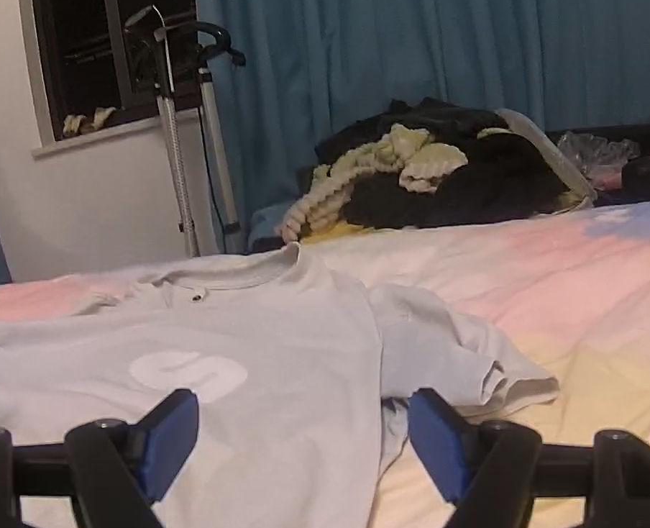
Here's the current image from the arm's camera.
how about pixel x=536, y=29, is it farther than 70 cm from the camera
yes
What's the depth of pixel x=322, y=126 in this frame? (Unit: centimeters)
approximately 164.1 cm
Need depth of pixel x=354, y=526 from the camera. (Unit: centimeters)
approximately 25.4 cm
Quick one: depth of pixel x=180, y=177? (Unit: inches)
approximately 52.6 in
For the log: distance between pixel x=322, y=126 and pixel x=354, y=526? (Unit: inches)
approximately 59.0 in
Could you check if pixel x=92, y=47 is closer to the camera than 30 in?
no
